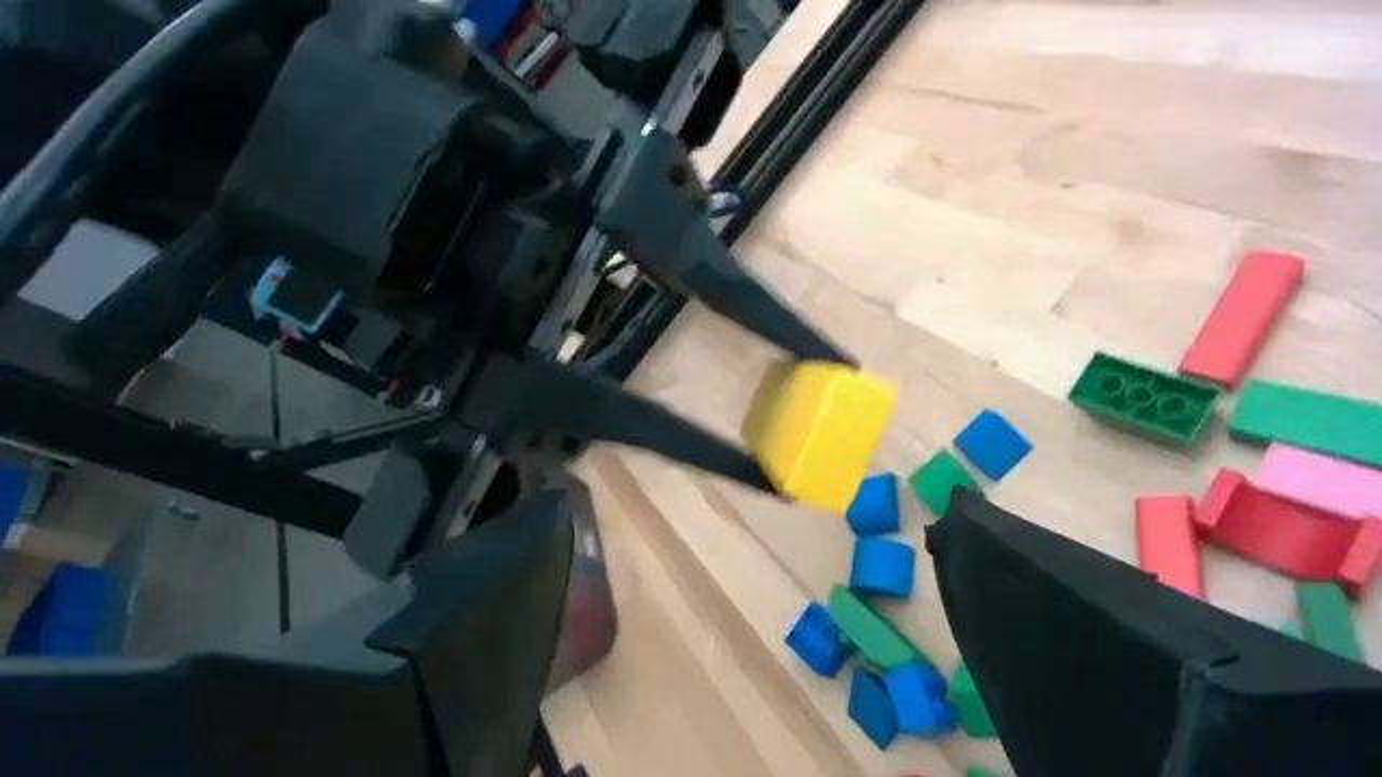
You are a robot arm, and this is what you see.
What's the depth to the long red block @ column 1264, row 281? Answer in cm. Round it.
From where the picture was taken, the long red block @ column 1264, row 281 is about 36 centimeters away.
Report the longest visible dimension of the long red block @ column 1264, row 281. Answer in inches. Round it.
The physical length of the long red block @ column 1264, row 281 comes to roughly 3 inches.
